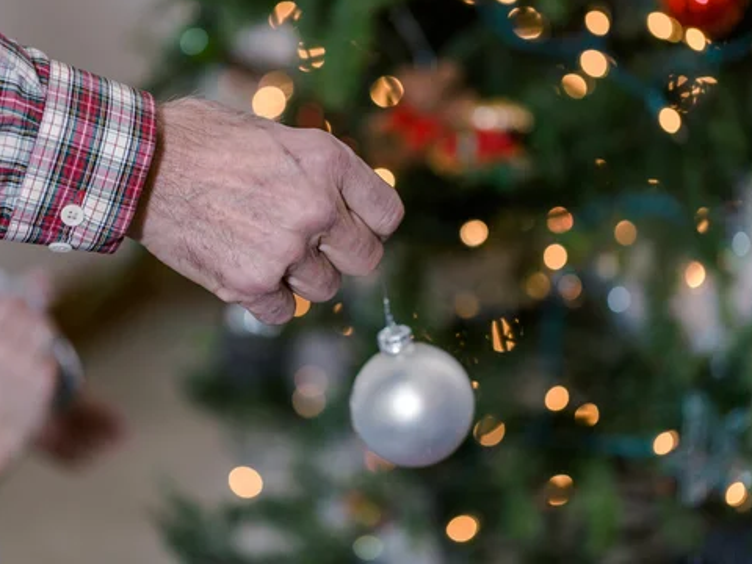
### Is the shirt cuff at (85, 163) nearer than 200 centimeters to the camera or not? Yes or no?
Yes

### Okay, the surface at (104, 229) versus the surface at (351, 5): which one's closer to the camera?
surface at (104, 229)

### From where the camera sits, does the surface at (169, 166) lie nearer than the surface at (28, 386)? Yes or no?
Yes

